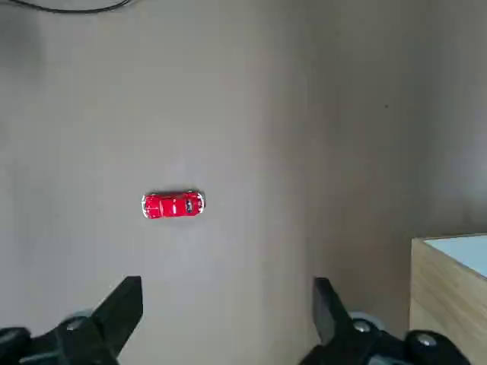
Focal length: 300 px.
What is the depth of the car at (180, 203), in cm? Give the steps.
True span ≈ 11.8 cm
Edge pixels: (141, 206), (204, 202)
Span in the image = √((204 − 141)² + (206 − 202)²) = 63 px
Distance from the camera = focal length × true span / span in the image = 300 × 11.8 / 63 = 56.2 cm
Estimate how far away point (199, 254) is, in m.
0.589
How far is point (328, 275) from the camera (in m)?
0.599
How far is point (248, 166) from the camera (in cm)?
55.9
